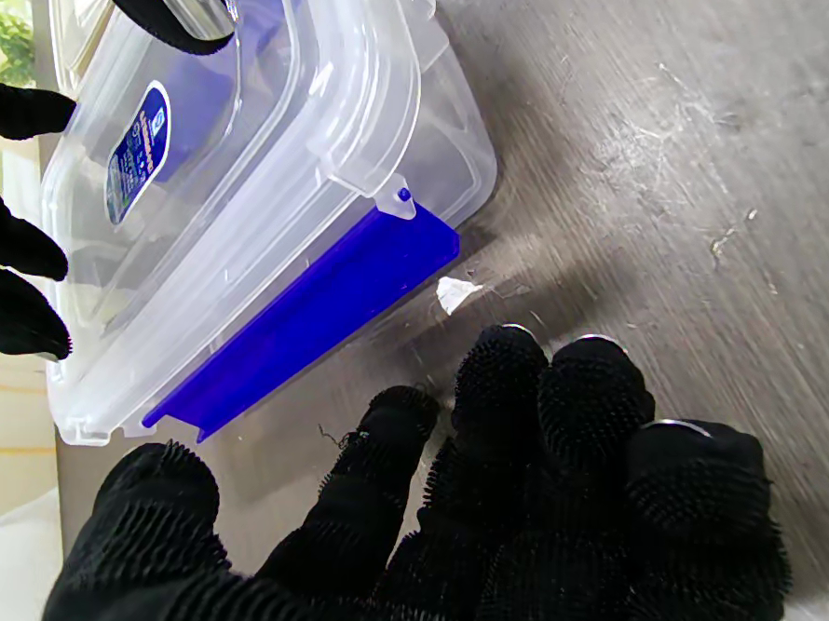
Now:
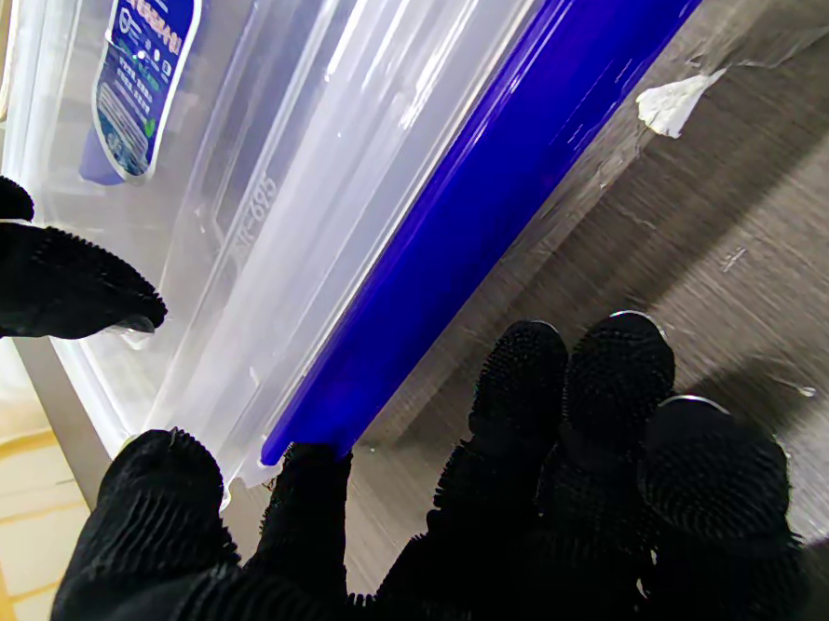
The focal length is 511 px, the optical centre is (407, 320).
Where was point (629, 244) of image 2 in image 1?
[409, 368]
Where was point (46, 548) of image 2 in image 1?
[7, 419]
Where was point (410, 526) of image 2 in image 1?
[243, 499]
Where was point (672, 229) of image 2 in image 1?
[431, 369]
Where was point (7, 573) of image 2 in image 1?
out of view
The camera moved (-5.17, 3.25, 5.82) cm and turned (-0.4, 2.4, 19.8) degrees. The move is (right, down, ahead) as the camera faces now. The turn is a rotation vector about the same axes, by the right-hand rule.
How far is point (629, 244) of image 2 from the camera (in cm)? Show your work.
Same point in image 1: (409, 368)
Lens distortion: small
With the camera's turn undone = (409, 368) rotated by (0.4, -2.4, -19.8) degrees = (404, 365)
Parallax in x = 404 - 629 = -225 px
Pixels from centre = 404 - 407 = -3 px
Depth = (focal length * move right - pixels from centre * move ahead) / parallax = (511 * (-5.17) - (-3) * 5.82) / (-225) = (-2641.87 - (-17.46)) / (-225) = -2624.41 / (-225) = 11.7 cm
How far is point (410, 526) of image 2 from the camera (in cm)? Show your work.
Same point in image 1: (243, 499)
Lens distortion: small
With the camera's turn undone = (243, 499) rotated by (0.4, -2.4, -19.8) degrees = (291, 546)
Parallax in x = 291 - 410 = -119 px
Pixels from centre = 291 - 407 = -116 px
Depth = (focal length * move right - pixels from centre * move ahead) / parallax = (511 * (-5.17) - (-116) * 5.82) / (-119) = (-2641.87 - (-675.12)) / (-119) = -1966.75 / (-119) = 16.5 cm
